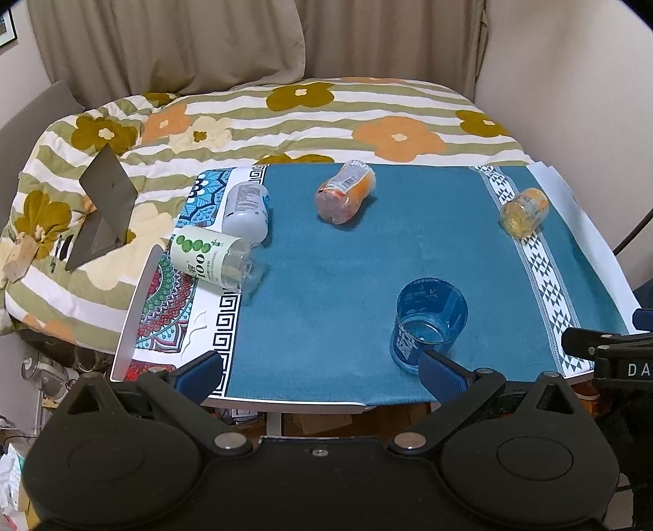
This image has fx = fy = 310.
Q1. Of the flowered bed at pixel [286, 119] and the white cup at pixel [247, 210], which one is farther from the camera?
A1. the flowered bed

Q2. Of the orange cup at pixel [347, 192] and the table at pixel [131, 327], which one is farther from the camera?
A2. the orange cup

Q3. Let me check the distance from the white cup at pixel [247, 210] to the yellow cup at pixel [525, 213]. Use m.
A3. 0.378m

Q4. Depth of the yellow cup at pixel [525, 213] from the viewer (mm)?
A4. 351mm

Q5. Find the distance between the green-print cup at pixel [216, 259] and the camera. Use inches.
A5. 12.5in

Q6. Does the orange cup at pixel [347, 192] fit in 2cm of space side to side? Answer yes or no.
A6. no

